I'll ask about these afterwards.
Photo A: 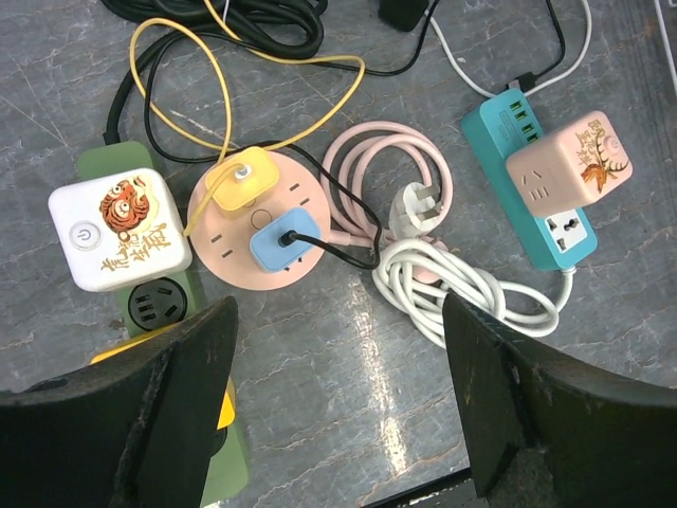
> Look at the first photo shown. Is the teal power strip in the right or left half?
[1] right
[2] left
[1] right
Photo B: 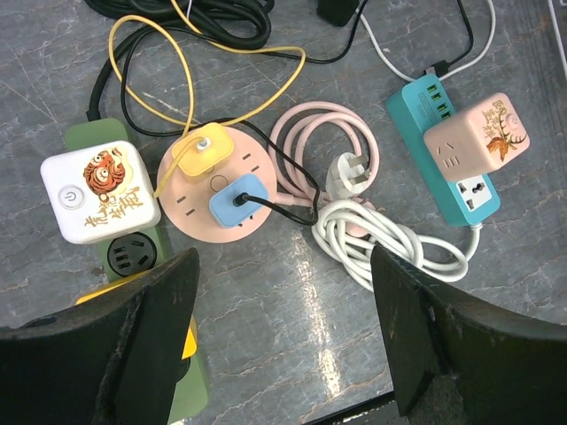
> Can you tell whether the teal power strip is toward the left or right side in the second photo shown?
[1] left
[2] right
[2] right
